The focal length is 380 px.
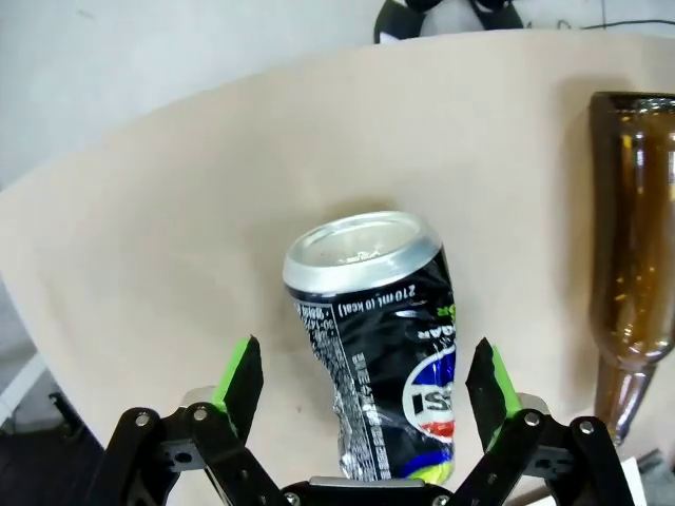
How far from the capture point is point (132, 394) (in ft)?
0.478

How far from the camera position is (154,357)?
0.470 ft

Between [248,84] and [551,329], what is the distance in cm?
17.9

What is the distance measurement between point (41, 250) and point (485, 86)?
0.186 m

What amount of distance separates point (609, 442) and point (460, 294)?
0.306 ft

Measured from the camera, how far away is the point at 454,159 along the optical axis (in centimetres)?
14.0

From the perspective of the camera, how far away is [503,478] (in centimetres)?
7.0

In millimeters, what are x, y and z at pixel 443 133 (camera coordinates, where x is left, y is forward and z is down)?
(-44, 136, -49)

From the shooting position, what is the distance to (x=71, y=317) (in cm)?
13.1

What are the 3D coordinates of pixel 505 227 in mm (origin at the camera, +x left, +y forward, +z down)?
(-75, 151, -15)

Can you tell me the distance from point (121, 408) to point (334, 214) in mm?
128

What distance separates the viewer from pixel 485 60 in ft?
0.413

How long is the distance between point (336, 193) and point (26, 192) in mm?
123

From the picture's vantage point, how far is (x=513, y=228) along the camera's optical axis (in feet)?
0.496

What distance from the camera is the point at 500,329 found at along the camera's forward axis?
17.0 centimetres

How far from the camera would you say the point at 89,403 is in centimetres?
14.4

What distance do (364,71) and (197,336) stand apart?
0.120 meters

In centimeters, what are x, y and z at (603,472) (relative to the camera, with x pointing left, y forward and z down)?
(-6.8, 6.7, 5.3)
